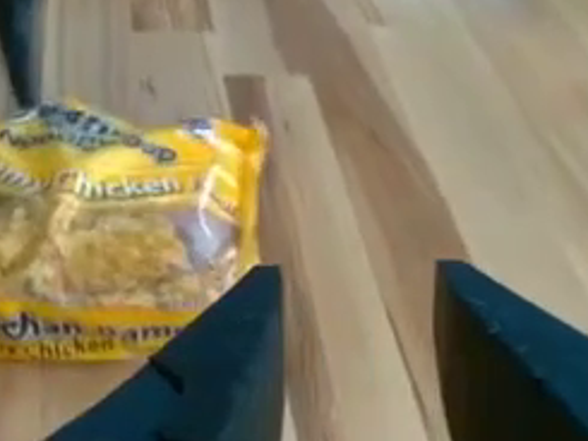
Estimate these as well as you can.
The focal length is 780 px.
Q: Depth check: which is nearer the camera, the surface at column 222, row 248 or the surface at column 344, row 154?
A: The surface at column 222, row 248 is closest.
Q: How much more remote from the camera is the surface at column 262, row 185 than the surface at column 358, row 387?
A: Approximately 0.063 metres.
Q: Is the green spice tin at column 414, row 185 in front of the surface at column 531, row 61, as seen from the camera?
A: I don't see a green spice tin.
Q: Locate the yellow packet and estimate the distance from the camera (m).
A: column 78, row 243, 0.245 metres
